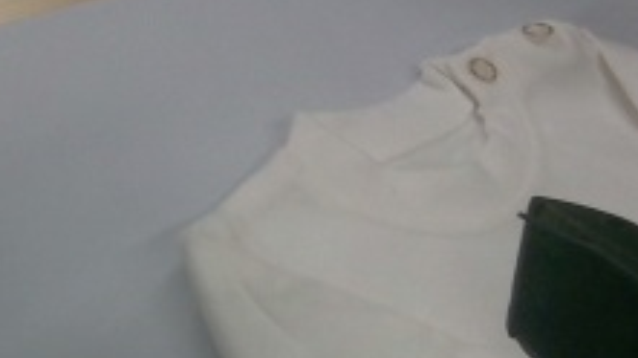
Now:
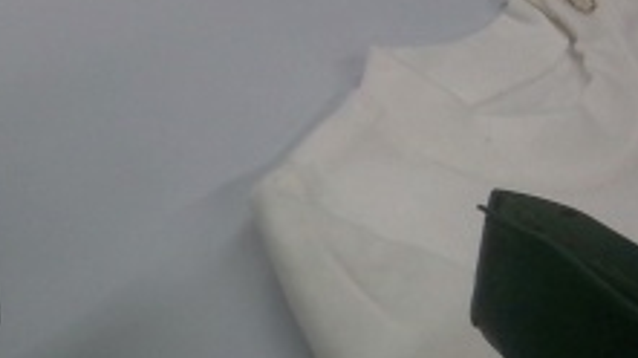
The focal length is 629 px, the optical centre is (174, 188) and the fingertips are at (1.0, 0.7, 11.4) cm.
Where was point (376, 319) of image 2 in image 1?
[282, 341]
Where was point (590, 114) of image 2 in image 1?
[485, 168]
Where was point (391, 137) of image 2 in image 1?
[309, 189]
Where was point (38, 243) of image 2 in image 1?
out of view
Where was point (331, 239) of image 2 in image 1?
[247, 275]
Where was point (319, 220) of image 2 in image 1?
[238, 259]
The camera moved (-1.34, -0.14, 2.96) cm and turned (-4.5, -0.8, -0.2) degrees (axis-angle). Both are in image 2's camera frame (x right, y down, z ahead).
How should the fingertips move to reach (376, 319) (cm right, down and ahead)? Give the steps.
Match in image 1: (282, 341)
Lens distortion: small
With the camera's turn undone = (282, 341) rotated by (4.5, 0.8, 0.2) degrees = (289, 290)
Disparity in x = 289 - 376 = -87 px
Pixels from centre = 289 - 174 = 115 px
Depth = (focal length * move right - pixels from centre * move ahead) / disparity = (629 * (-1.34) - 115 * 2.96) / (-87) = (-842.86 - 340.4) / (-87) = -1183.26 / (-87) = 13.6 cm
Right of the camera = (x - centre x) * depth / focal length = (376 - 174) * 13.6 / 629 = 4.4 cm
Down from the camera = (y - centre y) * depth / focal length = (319 - 188) * 13.6 / 629 = 2.8 cm
Offset = (right, down, depth) - fingertips = (4.4, 2.8, 13.6) - (1.0, 0.7, 11.4) = (3.4, 2.1, 2.2) cm
Between the fingers? no
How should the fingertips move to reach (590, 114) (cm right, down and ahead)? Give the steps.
Match in image 1: (485, 168)
Lens distortion: small
With the camera's turn undone = (485, 168) rotated by (4.5, 0.8, 0.2) degrees = (498, 119)
Disparity in x = 498 - 590 = -92 px
Pixels from centre = 498 - 174 = 324 px
Depth = (focal length * move right - pixels from centre * move ahead) / disparity = (629 * (-1.34) - 324 * 2.96) / (-92) = (-842.86 - 959.04) / (-92) = -1801.9 / (-92) = 19.6 cm
Right of the camera = (x - centre x) * depth / focal length = (590 - 174) * 19.6 / 629 = 13.0 cm
Down from the camera = (y - centre y) * depth / focal length = (114 - 188) * 19.6 / 629 = -2.3 cm
Offset = (right, down, depth) - fingertips = (13.0, -2.3, 19.6) - (1.0, 0.7, 11.4) = (12.0, -3.0, 8.2) cm
Between the fingers? no
